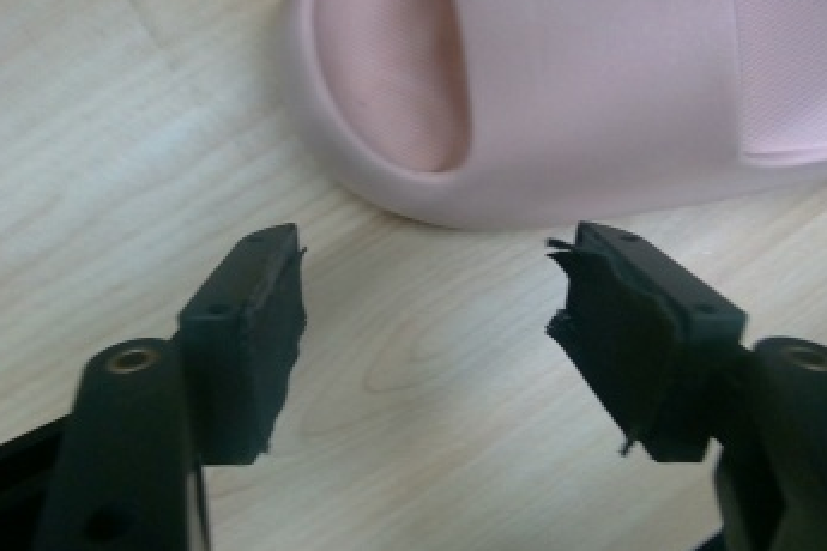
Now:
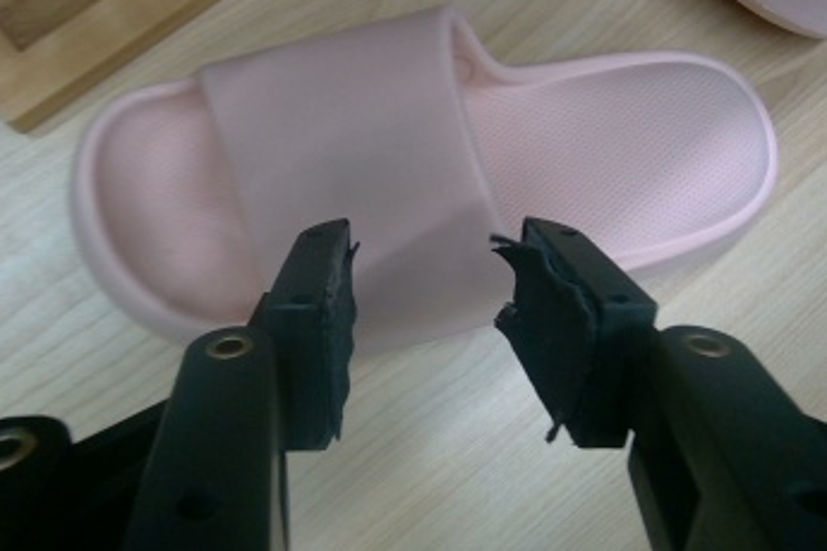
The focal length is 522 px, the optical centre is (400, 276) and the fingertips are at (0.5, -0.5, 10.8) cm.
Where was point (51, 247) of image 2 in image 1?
[232, 101]
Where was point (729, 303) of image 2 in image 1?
out of view
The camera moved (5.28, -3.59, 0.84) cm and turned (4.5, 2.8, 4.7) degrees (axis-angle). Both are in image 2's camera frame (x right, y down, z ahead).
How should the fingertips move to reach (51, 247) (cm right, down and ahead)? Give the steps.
Same point in image 1: (232, 101)
Lens distortion: small
With the camera's turn undone = (232, 101) rotated by (-4.5, -2.8, -4.7) degrees = (195, 158)
Shift in x = 195 − 51 = 144 px
Pixels from centre = 195 − 400 = -205 px
Depth = (focal length × move right − pixels from centre × move ahead) ÷ shift = (522 × 5.28 − (-205) × 0.84) ÷ 144 = (2756.16 − (-172.2)) ÷ 144 = 2928.36 ÷ 144 = 20.3 cm
Right of the camera = (x − centre x) × depth ÷ focal length = (51 − 400) × 20.3 ÷ 522 = -13.6 cm
Down from the camera = (y − centre y) × depth ÷ focal length = (247 − 276) × 20.3 ÷ 522 = -1.1 cm
From the fingertips = (right, down, depth) − fingertips = (-13.6, -1.1, 20.3) − (0.5, -0.5, 10.8) = (-14.1, -0.6, 9.5) cm
Between the fingers? no
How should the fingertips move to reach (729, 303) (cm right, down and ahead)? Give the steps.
Same point in image 1: out of view, so can't triangulate
Depth ≈ 21.8 cm
Right of the camera ≈ 13.9 cm
Down from the camera ≈ 1.1 cm
From the fingertips = (right, down, depth) − fingertips = (13.9, 1.1, 21.8) − (0.5, -0.5, 10.8) = (13.4, 1.6, 11.0) cm
Between the fingers? no
